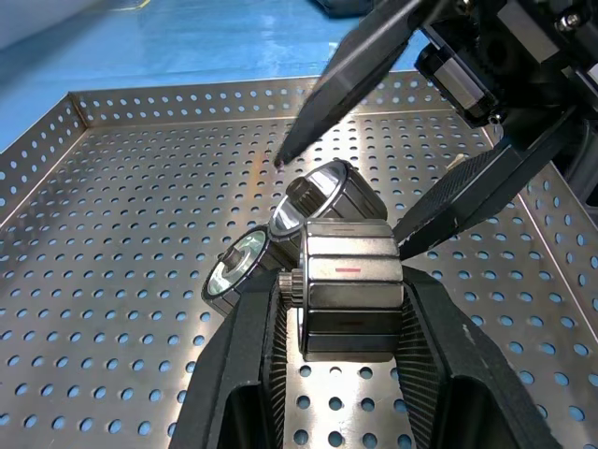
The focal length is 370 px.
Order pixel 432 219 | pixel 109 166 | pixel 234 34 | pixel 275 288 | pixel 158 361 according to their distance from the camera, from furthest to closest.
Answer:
pixel 234 34 → pixel 109 166 → pixel 158 361 → pixel 432 219 → pixel 275 288

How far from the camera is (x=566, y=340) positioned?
0.18 meters

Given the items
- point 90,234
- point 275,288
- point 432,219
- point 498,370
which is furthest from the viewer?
point 90,234

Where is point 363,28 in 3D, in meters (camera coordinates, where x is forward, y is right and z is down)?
(0.106, 0.018, -0.057)

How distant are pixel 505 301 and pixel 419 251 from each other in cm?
11.6

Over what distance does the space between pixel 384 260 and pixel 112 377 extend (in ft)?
0.56

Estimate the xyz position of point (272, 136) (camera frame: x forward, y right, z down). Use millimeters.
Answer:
(341, -26, -84)

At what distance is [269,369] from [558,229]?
218 mm

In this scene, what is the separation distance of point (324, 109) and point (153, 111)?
317mm

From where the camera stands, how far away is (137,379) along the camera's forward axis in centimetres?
18.9

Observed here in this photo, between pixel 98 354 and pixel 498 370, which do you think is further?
pixel 98 354

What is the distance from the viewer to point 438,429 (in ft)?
0.21

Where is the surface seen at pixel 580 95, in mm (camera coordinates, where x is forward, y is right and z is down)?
(107, 81, -38)

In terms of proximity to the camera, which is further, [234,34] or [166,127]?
[234,34]

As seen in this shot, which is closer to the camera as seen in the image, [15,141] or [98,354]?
[98,354]

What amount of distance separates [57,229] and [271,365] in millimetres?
274

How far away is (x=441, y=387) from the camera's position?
63 mm

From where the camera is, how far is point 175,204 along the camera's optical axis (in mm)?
284

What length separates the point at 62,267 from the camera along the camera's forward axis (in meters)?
0.25

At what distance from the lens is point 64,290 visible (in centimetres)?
23.3

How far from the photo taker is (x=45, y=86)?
478 millimetres

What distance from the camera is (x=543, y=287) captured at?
207mm
